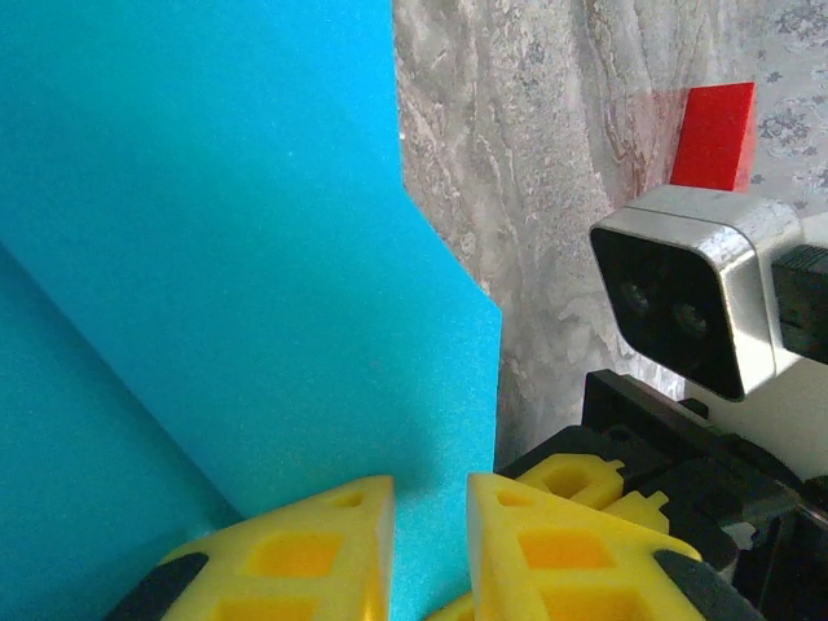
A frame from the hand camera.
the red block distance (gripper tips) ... 10.9 inches
